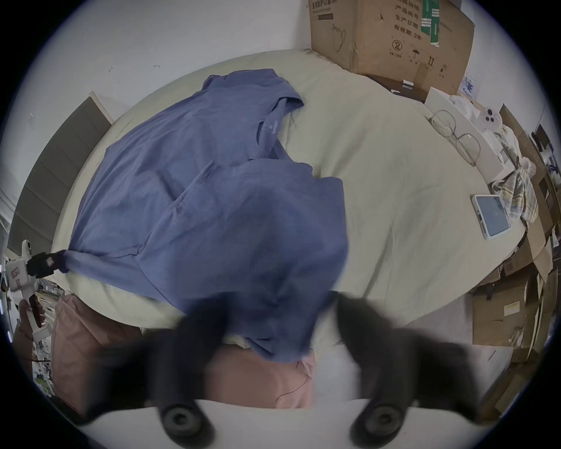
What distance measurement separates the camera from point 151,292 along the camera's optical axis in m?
0.183

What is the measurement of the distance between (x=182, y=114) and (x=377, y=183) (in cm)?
46.2

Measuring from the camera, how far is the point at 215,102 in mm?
318

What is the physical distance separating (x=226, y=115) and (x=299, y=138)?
0.687 feet

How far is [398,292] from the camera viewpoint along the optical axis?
0.387 feet

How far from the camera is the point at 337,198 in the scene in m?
0.157

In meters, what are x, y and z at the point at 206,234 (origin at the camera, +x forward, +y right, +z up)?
(0.197, -0.094, -0.012)

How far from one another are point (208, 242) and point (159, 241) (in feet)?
0.292

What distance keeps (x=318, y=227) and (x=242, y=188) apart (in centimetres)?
11.6

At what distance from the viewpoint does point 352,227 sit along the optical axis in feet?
0.475

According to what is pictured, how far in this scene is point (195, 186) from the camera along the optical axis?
0.712ft

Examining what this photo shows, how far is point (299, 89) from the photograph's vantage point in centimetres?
27.3

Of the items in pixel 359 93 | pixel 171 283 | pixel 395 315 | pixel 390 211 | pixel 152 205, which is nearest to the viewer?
pixel 395 315

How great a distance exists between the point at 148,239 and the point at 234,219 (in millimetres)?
153

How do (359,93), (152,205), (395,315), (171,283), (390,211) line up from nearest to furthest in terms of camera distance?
1. (395,315)
2. (390,211)
3. (171,283)
4. (152,205)
5. (359,93)

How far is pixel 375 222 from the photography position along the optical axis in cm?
14.4

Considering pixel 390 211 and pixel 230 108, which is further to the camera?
pixel 230 108

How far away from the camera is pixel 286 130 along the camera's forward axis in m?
0.210

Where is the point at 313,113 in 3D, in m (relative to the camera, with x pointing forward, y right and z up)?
(0.224, 0.052, 0.177)

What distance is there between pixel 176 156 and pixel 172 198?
0.109 m

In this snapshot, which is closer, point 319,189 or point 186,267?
point 319,189

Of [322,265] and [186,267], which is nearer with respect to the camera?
[322,265]

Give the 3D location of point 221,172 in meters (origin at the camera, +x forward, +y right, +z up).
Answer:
(0.230, -0.088, 0.079)
